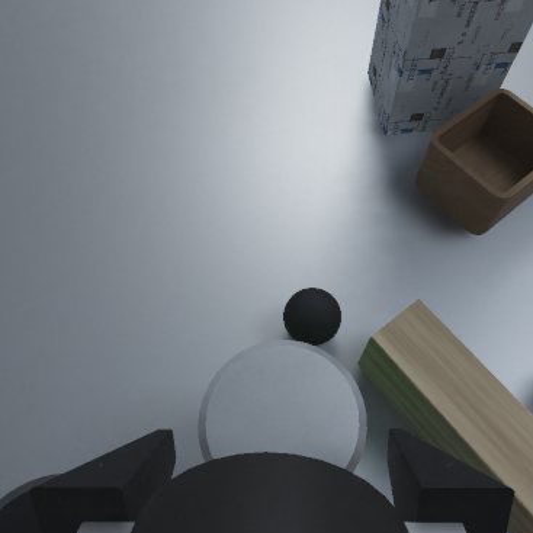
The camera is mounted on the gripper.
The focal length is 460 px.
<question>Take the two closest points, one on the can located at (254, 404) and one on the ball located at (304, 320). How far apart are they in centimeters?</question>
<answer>3</answer>
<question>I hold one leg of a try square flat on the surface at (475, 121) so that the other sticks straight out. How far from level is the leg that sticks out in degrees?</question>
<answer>1</answer>
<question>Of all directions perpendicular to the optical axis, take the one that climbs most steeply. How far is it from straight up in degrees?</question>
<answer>62</answer>
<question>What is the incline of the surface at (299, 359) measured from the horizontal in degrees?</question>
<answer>0</answer>
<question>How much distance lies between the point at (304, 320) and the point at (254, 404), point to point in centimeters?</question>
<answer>10</answer>
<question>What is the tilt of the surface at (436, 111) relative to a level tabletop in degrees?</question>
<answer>90</answer>
